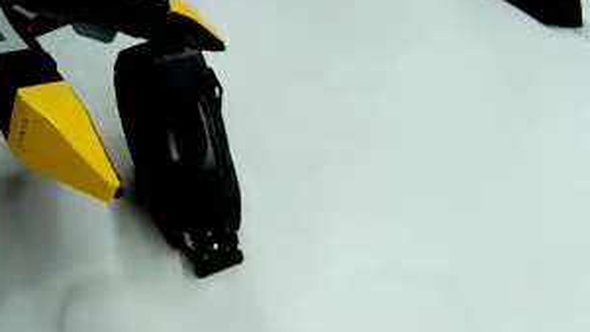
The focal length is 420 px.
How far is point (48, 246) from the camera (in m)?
0.215
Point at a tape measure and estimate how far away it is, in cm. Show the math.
Position in the image: (185, 140)
Edges: (158, 39), (205, 276)
Size in pixels = sqrt((205 - 158)**2 + (276 - 39)**2) = 242 px
Actual size ~ 11.4 cm
Distance = focal length * actual size / size in pixels = 420 * 11.4 / 242 = 19.8 cm
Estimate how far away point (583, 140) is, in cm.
23.9
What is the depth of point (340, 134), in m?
0.260
